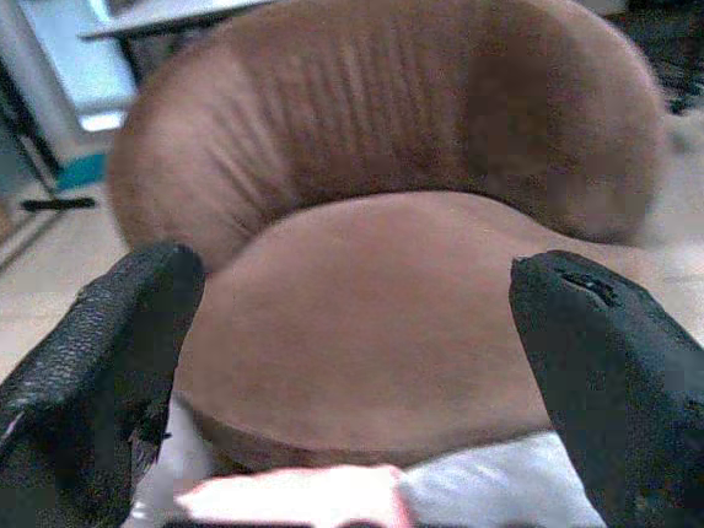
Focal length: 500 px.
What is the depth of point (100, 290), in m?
0.073
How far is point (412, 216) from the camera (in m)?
0.832
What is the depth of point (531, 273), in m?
0.097
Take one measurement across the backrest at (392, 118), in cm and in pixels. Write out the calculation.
Real size ≈ 76.6 cm
Opposite edges: (117, 139), (660, 98)
Size in pixels = √((660 - 117)² + (139 - 98)²) = 545 px
